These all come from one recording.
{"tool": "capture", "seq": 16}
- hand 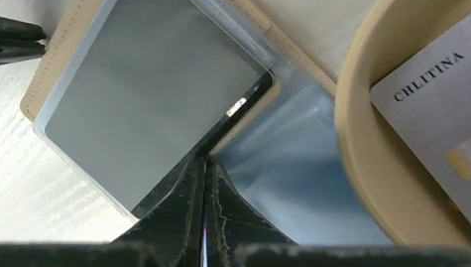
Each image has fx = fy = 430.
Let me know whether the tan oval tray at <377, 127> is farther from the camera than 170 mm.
no
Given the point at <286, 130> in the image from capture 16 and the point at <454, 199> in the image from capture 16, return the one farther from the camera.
point at <286, 130> in the image from capture 16
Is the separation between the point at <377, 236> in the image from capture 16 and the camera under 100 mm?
no
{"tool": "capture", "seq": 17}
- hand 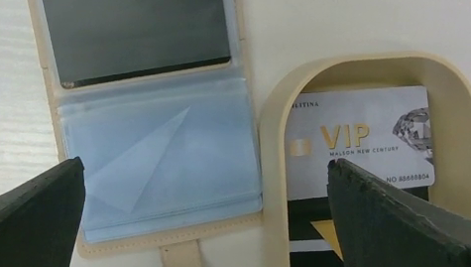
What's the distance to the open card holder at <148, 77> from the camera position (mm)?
218
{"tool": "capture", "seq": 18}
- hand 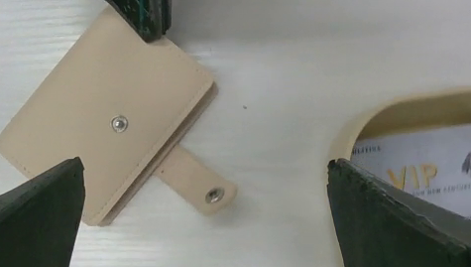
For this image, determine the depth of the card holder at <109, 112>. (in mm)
223
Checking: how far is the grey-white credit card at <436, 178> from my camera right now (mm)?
233
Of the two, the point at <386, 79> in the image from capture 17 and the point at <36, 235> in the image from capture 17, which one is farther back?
point at <386, 79> in the image from capture 17
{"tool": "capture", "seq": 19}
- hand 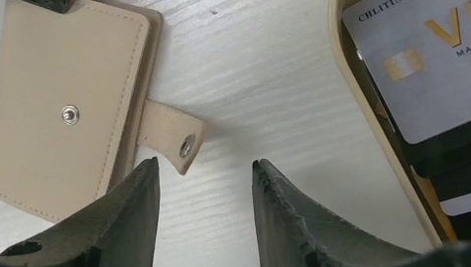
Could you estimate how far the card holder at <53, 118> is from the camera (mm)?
194
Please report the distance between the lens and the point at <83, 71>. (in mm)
187
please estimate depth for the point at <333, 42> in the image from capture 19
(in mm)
132
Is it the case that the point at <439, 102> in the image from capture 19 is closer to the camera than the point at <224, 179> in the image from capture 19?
yes
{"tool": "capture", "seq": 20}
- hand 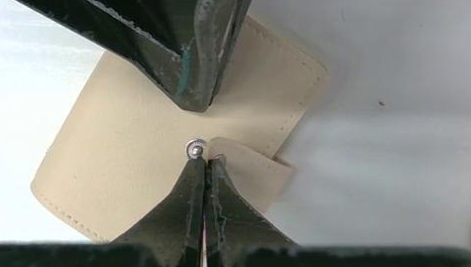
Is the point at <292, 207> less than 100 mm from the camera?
no
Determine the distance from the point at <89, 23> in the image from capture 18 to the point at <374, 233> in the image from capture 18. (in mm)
200
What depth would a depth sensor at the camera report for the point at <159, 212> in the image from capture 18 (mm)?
240
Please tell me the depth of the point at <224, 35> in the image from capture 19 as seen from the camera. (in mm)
184
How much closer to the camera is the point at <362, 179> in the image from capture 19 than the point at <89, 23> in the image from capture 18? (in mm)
65
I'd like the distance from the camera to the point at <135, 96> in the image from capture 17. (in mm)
218
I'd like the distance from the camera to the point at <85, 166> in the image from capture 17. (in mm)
217
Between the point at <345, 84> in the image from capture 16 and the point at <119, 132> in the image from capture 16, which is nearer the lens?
point at <345, 84> in the image from capture 16
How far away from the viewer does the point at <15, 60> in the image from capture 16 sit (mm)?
151
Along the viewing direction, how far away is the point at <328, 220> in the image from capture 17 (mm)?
234
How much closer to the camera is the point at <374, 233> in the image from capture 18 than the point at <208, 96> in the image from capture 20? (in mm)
27
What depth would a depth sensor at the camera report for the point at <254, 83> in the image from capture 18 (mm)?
247
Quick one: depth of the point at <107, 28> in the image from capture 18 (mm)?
227
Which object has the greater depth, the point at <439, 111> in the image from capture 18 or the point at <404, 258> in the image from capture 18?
point at <439, 111> in the image from capture 18
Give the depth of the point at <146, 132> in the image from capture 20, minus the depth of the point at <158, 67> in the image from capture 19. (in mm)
-29
